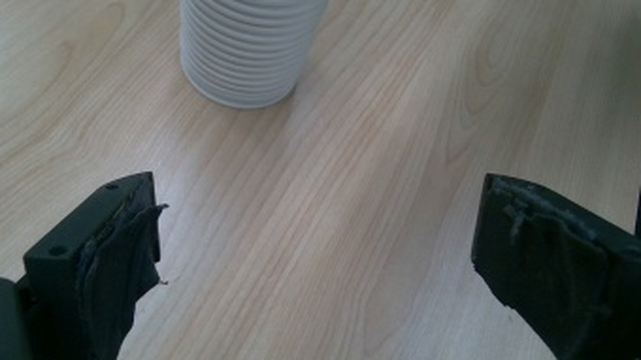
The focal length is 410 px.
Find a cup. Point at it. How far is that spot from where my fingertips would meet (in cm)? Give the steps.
Where the fingertips would meet: pixel (310, 217), depth ≈ 11.4 cm
Cup: pixel (253, 6), depth ≈ 17.3 cm
Forward = object depth - fingertip depth = 17.3 - 11.4 = 5.9 cm
Right of the fingertips ≈ -1.9 cm
Down from the fingertips ≈ -8.6 cm
Total distance = √(forward² + right² + down²) = √(5.9² + (-1.9)² + (-8.6)²) = 10.6 cm
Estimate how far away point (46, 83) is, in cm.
21.8
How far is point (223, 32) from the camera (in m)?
0.19
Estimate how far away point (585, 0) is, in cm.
35.4
